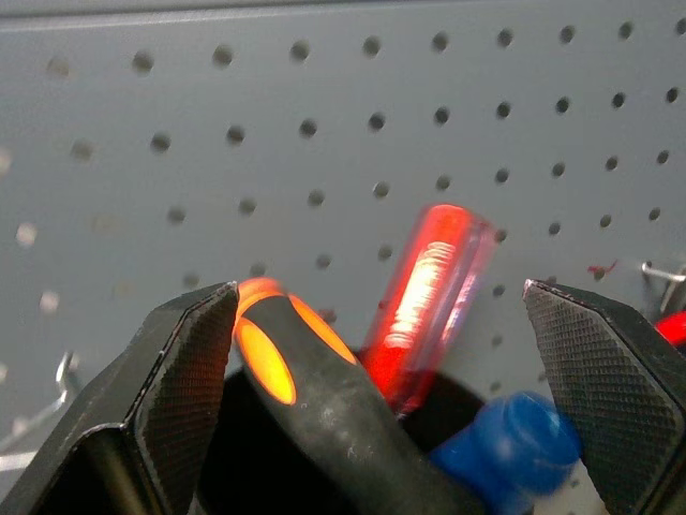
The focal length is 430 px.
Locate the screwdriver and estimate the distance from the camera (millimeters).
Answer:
(323, 398), 106 millimeters

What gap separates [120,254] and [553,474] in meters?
0.160

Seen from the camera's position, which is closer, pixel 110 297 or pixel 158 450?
pixel 158 450

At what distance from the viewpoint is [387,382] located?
13.7 cm

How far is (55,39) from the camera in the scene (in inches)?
5.52

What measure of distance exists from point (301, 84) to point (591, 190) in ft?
0.456

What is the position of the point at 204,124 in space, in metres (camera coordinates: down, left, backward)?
(-0.050, 0.051, -0.157)

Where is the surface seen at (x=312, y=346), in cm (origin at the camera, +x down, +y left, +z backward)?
(2.4, 0.8, -11.6)

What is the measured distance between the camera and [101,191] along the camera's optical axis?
6.19 inches

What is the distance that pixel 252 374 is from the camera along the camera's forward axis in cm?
11.9

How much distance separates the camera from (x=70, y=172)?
0.154 metres

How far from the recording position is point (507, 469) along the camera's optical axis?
8.6 cm

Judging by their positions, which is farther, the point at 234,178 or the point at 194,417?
the point at 234,178

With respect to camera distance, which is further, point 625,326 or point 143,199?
point 143,199

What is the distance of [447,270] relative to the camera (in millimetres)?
135

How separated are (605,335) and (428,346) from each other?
0.066 meters

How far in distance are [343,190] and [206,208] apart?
55mm

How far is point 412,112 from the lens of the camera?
16.8cm
